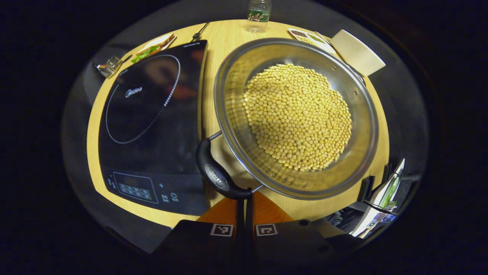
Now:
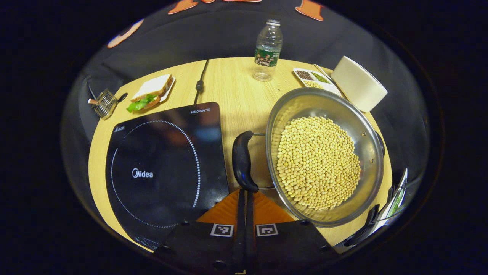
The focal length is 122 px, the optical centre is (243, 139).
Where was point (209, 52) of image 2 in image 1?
[208, 16]
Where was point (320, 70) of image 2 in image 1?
[318, 35]
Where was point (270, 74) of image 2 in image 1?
[263, 28]
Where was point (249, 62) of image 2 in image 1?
[246, 21]
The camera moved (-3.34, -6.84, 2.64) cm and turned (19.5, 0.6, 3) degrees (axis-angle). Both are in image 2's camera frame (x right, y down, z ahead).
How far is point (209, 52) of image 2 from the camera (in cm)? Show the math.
In image 1: (208, 16)
Lens distortion: too large to triangulate
Depth by eye: about 35.5 cm
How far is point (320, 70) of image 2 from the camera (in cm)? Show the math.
In image 1: (318, 35)
Lens distortion: too large to triangulate
Depth by eye: about 35.1 cm
